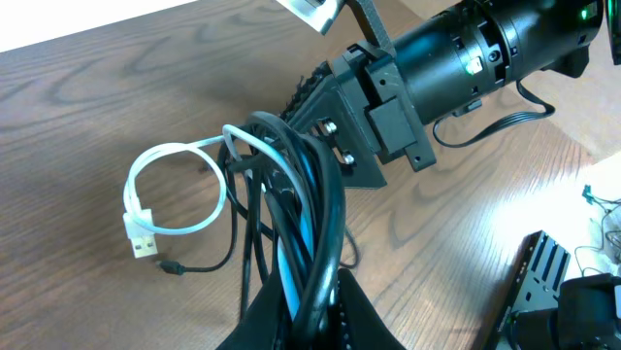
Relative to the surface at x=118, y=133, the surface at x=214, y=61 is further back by 4.5 inches.
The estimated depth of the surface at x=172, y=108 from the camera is 18.2 inches.
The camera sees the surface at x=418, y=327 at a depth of 16.1 inches.
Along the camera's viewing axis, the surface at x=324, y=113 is 6.4 inches out.
